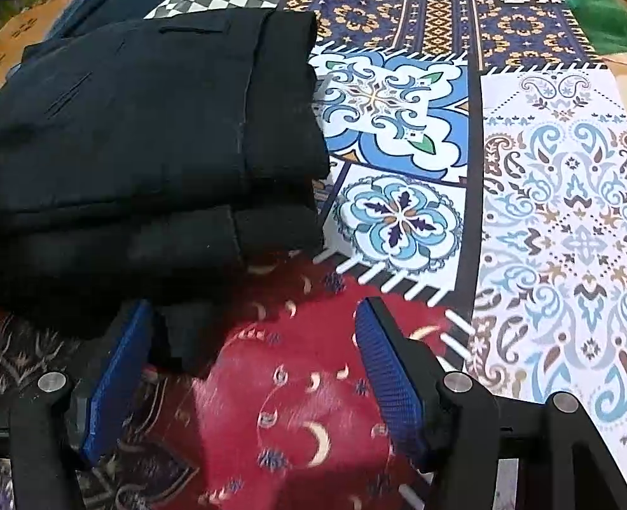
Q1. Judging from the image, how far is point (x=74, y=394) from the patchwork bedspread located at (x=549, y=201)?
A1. 20.2 centimetres

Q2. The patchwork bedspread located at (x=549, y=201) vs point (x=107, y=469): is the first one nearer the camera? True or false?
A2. False

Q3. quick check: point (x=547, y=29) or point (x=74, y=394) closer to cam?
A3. Point (x=74, y=394)

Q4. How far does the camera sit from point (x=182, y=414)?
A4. 11.8 centimetres

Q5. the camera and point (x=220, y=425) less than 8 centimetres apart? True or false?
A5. False

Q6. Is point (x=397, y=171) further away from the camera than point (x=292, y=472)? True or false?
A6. True

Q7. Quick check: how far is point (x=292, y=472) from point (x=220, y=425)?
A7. 2.8 centimetres

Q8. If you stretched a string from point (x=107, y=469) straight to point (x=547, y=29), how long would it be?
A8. 38.8 centimetres

